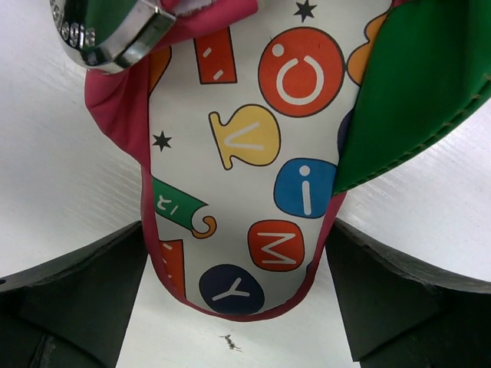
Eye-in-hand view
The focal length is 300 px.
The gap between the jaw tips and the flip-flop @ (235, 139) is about 5 centimeters.
